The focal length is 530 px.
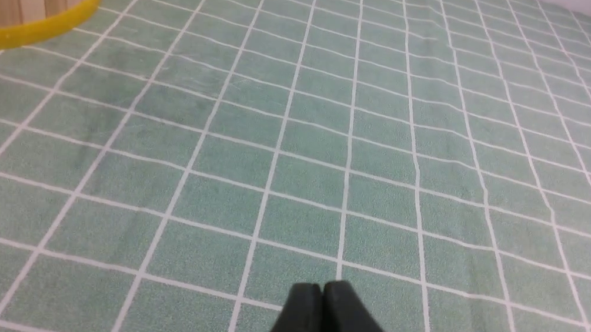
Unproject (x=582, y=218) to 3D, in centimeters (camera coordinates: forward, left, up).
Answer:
(34.8, -18.8, -3.5)

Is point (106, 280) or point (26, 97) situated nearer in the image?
point (106, 280)

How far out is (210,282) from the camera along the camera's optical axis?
25.1 centimetres

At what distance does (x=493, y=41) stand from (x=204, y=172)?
1.188 feet

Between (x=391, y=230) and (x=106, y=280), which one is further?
(x=391, y=230)

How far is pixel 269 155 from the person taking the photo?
0.330 meters

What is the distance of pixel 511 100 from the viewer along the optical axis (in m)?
0.451

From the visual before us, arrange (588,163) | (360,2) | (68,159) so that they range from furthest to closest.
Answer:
(360,2), (588,163), (68,159)

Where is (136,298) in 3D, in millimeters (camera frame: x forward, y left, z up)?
(237, 71, -59)

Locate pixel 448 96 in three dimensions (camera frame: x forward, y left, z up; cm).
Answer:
(43.4, -12.4, 5.6)

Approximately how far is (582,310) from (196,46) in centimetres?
31.1

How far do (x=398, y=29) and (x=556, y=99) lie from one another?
0.153m

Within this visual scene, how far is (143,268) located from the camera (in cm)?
24.9

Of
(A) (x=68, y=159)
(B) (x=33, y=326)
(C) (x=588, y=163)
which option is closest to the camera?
(B) (x=33, y=326)

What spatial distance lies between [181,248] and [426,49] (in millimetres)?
322

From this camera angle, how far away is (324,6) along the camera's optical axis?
1.678ft

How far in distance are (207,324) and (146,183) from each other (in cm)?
9.3

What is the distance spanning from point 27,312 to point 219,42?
0.259m

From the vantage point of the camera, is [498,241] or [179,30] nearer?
[498,241]

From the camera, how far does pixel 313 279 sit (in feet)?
0.867

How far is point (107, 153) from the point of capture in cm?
30.2

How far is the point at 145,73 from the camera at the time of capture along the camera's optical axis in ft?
1.209

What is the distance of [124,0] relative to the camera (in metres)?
0.438
